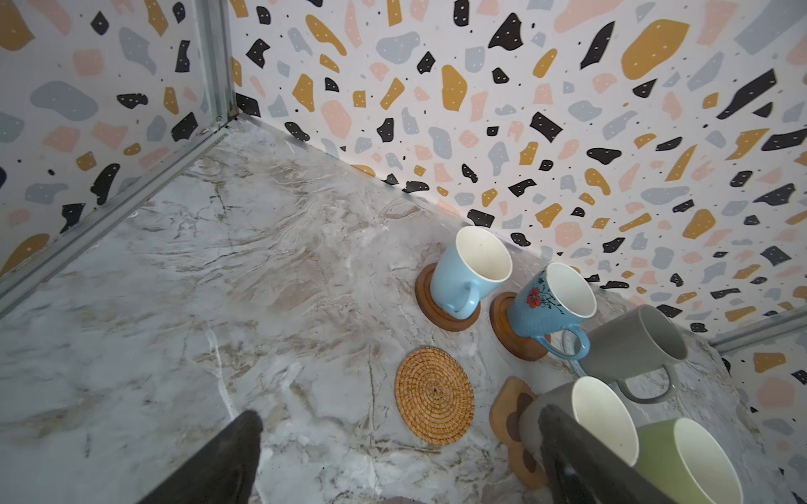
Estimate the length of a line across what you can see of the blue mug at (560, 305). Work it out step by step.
True size ≈ 11.1 cm
Opposite edges: (541, 343), (578, 273)
Apparent size = √((578 − 541)² + (343 − 273)²) = 79 px
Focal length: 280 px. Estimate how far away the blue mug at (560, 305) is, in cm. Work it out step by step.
Depth = focal length × true size / apparent size = 280 × 11.1 / 79 = 39.3 cm
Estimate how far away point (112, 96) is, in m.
0.343
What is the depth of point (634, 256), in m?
0.584
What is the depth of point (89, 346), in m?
0.261
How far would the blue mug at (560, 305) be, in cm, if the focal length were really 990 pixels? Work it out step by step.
Depth = focal length × true size / apparent size = 990 × 11.1 / 79 = 139.1 cm
